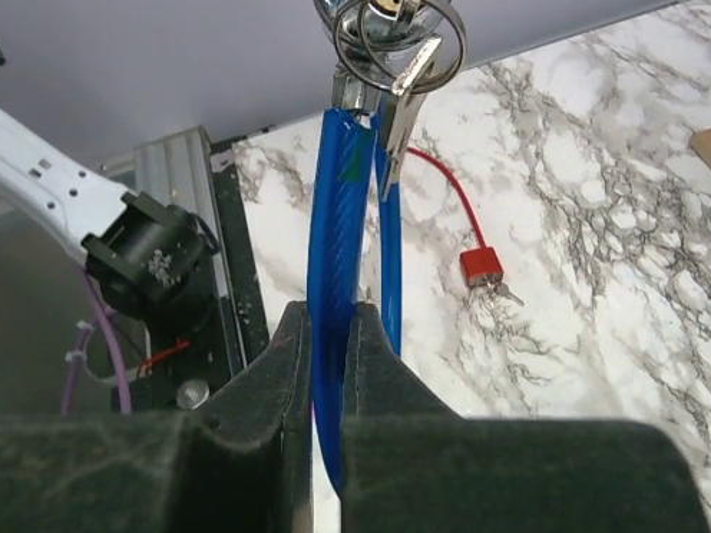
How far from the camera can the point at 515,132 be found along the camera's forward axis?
2.075ft

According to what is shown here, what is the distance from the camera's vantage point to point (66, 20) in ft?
1.938

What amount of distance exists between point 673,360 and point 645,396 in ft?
0.133

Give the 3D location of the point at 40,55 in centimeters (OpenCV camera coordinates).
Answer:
(-34.7, -23.3, 61.0)

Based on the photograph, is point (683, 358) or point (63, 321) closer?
point (683, 358)

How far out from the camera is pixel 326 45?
27.28 inches

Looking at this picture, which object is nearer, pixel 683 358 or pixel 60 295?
pixel 683 358

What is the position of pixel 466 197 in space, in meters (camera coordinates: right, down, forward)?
(0.117, -0.074, 0.591)

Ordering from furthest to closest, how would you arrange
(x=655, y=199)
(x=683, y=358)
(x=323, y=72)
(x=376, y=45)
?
(x=323, y=72) → (x=655, y=199) → (x=683, y=358) → (x=376, y=45)

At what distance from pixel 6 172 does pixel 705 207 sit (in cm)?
60.8

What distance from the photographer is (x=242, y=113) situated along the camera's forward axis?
73.9 cm

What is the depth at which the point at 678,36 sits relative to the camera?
0.681 meters

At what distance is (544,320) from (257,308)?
10.68 inches

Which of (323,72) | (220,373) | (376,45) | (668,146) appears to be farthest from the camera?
(323,72)

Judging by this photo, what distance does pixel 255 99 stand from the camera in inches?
28.64

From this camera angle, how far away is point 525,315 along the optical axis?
49.9 centimetres

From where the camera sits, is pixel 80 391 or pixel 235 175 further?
pixel 235 175

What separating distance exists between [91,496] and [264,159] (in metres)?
0.671

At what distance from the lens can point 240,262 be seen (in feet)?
1.963

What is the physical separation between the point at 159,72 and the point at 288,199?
22.5cm

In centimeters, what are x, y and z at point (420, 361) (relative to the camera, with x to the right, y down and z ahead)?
(5.7, 8.2, 49.2)

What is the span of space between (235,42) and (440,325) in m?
0.417

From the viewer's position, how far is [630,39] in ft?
2.276
